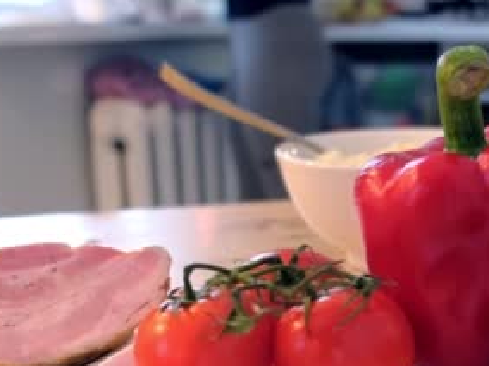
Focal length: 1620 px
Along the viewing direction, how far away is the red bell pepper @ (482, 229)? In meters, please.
about 0.599 m
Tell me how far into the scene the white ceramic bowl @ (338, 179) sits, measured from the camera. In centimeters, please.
about 76.0 cm
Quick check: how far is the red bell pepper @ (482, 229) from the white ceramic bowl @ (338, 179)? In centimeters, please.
about 17.6 cm
